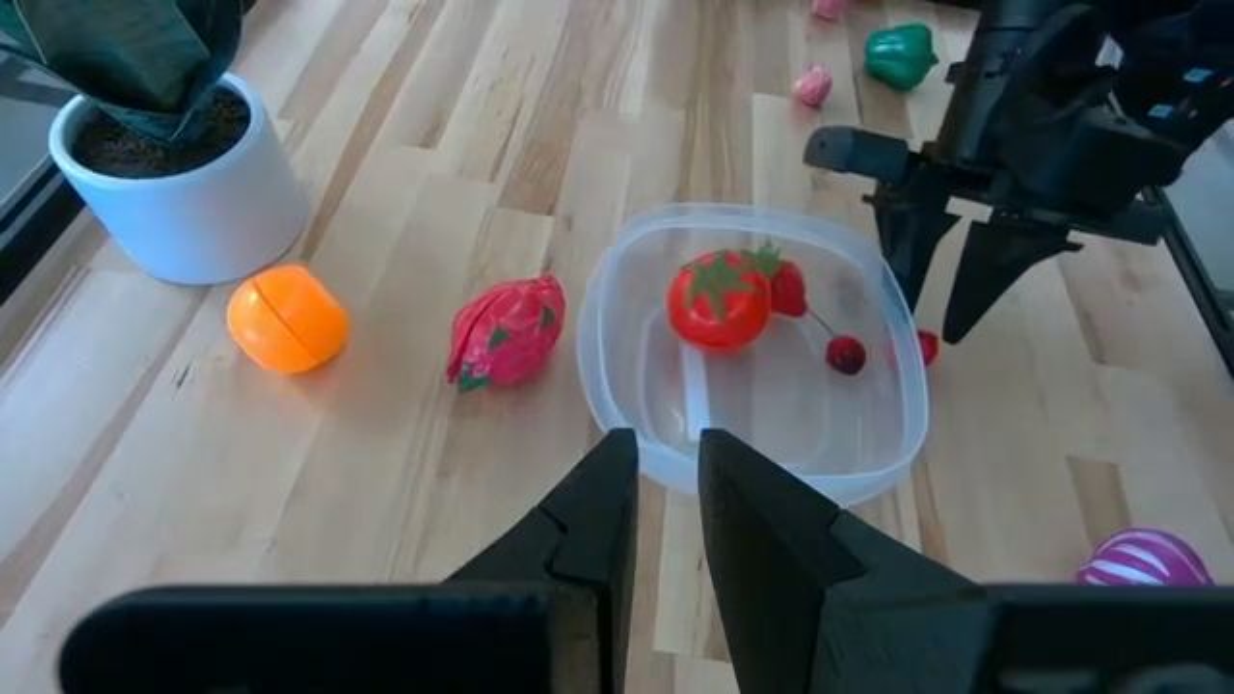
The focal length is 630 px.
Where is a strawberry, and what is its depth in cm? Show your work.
Pixel: (791, 305)
Endpoints: (789, 261), (789, 315)
Span in the image = 315 − 261 = 54 px
Actual span ≈ 3.0 cm
Depth = focal length × actual span / span in the image = 630 × 3.0 / 54 = 35.0 cm
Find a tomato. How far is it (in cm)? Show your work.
Pixel: (722, 286)
Endpoints: (668, 298), (770, 298)
Span in the image = 770 − 668 = 102 px
Actual span ≈ 5.4 cm
Depth = focal length × actual span / span in the image = 630 × 5.4 / 102 = 33.4 cm
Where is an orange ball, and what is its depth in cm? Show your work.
Pixel: (284, 315)
Endpoints: (247, 281), (324, 359)
Span in the image = √((324 − 247)² + (359 − 281)²) = 110 px
Actual span ≈ 5.0 cm
Depth = focal length × actual span / span in the image = 630 × 5.0 / 110 = 28.6 cm
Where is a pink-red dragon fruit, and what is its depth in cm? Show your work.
Pixel: (508, 324)
Endpoints: (452, 344), (562, 323)
Span in the image = √((562 − 452)² + (344 − 323)²) = 112 px
Actual span ≈ 5.5 cm
Depth = focal length × actual span / span in the image = 630 × 5.5 / 112 = 30.9 cm
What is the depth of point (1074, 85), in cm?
27.3
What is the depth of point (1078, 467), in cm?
34.4
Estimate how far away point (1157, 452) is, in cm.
35.5
